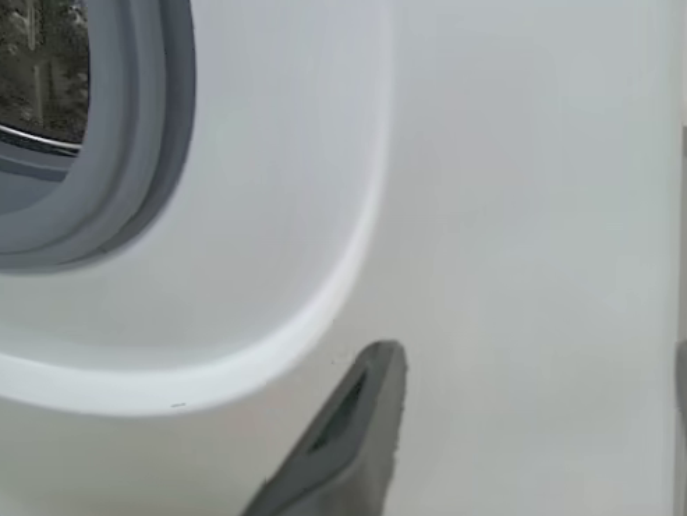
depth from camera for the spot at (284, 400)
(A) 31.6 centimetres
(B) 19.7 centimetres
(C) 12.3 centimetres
A
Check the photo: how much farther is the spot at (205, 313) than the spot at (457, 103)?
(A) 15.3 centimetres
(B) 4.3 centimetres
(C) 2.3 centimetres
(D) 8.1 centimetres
A
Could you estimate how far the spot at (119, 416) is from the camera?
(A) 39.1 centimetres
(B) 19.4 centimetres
A
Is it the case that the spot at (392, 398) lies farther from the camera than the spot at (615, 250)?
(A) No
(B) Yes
A
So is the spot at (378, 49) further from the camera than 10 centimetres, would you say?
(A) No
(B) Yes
B
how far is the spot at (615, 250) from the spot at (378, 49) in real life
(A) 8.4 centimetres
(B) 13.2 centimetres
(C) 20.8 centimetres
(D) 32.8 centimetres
A
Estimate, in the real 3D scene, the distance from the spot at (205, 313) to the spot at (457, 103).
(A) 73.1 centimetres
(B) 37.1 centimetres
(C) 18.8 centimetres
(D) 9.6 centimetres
C
